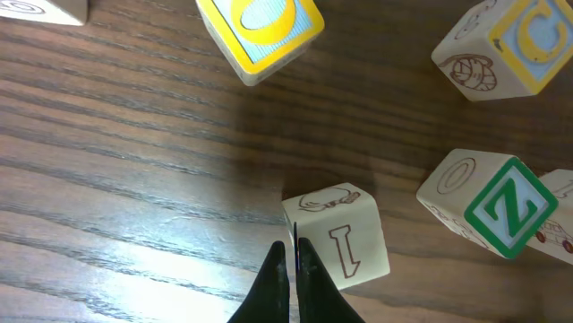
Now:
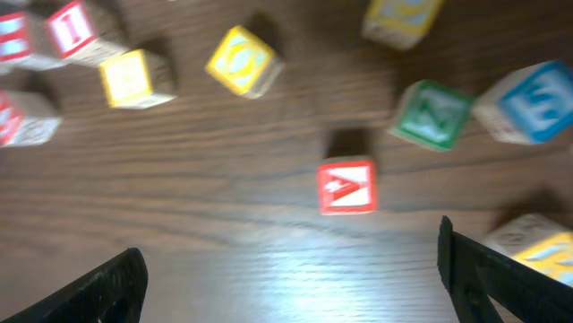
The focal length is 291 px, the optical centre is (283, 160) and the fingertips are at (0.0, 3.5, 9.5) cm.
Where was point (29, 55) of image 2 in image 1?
out of view
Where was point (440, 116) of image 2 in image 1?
[519, 211]
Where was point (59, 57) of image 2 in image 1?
out of view
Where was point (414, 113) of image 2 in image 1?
[491, 196]
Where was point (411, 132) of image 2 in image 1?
[478, 223]
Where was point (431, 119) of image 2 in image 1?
[505, 212]
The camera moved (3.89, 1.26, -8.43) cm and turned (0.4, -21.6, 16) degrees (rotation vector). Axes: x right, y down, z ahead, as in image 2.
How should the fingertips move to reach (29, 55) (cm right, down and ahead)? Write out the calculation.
Same point in image 1: out of view, so can't triangulate
Estimated depth ≈ 20.3 cm
Right of the camera ≈ -18.0 cm
Down from the camera ≈ -7.4 cm
Offset = (right, down, depth) − fingertips = (-18.0, -7.4, 20.3) − (0.0, 3.5, 9.5) = (-18.0, -10.9, 10.8) cm
Between the fingers? no
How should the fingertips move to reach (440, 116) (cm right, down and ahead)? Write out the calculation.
Same point in image 1: (519, 211)
Lens distortion: small
Corrected for the turn = (519, 211) rotated by (-0.4, 21.6, -16) degrees = (810, 116)
Parallax in x = 810 − 440 = 370 px
Pixels from centre = 810 − 283 = 527 px
Depth = (focal length × move right − pixels from centre × move ahead) ÷ parallax = (291 × 3.89 − 527 × (-8.43)) ÷ 370 = (1131.99 − (-4442.61)) ÷ 370 = 5574.6 ÷ 370 = 15.1 cm
Right of the camera = (x − centre x) × depth ÷ focal length = (440 − 283) × 15.1 ÷ 291 = 8.1 cm
Down from the camera = (y − centre y) × depth ÷ focal length = (116 − 160) × 15.1 ÷ 291 = -2.3 cm
Offset = (right, down, depth) − fingertips = (8.1, -2.3, 15.1) − (0.0, 3.5, 9.5) = (8.1, -5.8, 5.6) cm
Between the fingers? no
